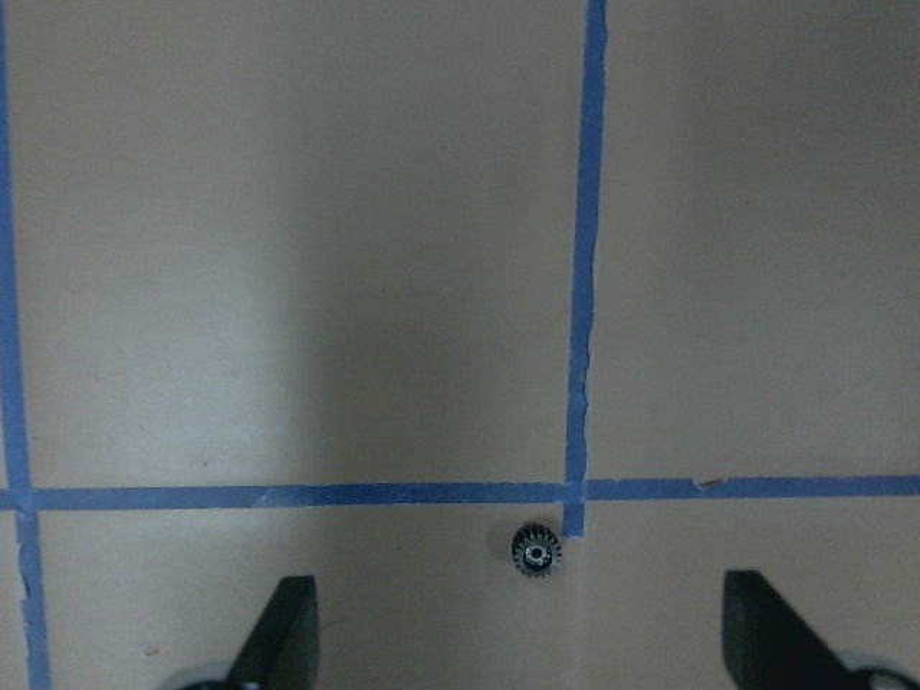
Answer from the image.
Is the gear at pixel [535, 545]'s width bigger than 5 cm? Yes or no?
no

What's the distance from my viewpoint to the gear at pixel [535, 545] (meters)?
0.298

